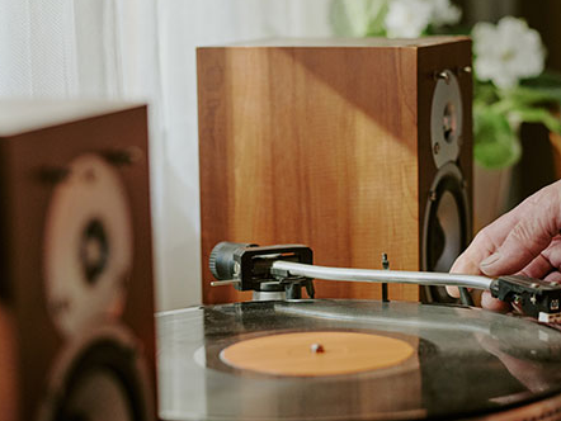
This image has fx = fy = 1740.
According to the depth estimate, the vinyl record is 85.7 centimeters from the camera.
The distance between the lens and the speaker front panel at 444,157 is 110.3 centimeters.
